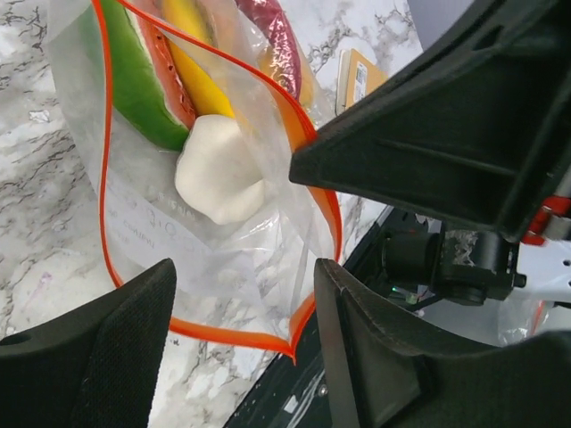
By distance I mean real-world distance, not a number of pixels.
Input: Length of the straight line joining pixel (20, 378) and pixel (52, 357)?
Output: About 8 mm.
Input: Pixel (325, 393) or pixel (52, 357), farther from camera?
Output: Pixel (325, 393) is more distant.
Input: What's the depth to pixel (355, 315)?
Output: Close to 91 mm.
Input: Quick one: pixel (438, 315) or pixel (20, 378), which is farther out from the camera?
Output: Pixel (438, 315) is the farther one.
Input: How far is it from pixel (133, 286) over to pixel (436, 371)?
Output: ~85 mm
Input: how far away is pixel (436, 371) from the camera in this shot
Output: Roughly 49 mm.
